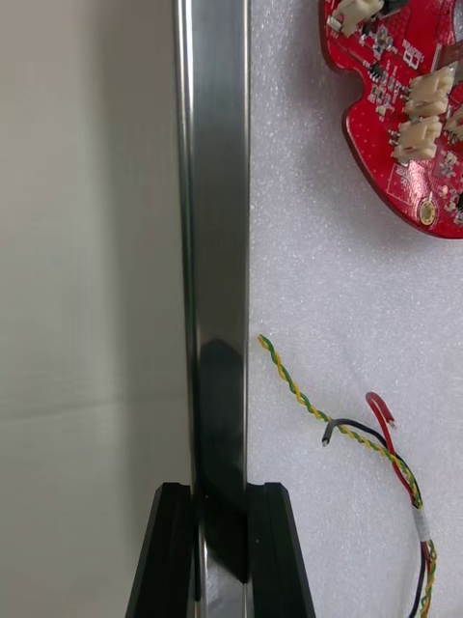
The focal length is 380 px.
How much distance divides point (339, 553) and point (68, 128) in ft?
0.77

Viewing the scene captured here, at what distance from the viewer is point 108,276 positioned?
0.13 metres

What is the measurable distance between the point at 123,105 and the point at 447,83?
0.11 meters

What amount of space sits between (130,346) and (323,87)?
113 millimetres

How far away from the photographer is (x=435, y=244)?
0.16 metres

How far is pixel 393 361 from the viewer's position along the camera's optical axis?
6.93 inches

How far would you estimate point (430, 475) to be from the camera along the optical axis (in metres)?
0.20

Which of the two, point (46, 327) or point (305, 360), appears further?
point (305, 360)

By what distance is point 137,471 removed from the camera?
0.503 feet

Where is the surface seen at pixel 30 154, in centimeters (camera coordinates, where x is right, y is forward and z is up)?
(-5.7, 11.2, 4.6)

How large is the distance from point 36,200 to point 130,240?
3.1 cm

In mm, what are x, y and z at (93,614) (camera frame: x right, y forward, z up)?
(-58, 166, -135)

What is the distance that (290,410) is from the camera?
6.54 inches

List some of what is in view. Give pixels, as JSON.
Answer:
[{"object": "twisted yellow-green cable", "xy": [317, 413]}]

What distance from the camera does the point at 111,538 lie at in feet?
0.52

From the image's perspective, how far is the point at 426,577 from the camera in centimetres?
23.2

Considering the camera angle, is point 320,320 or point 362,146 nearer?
point 362,146

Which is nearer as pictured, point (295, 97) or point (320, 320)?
point (295, 97)
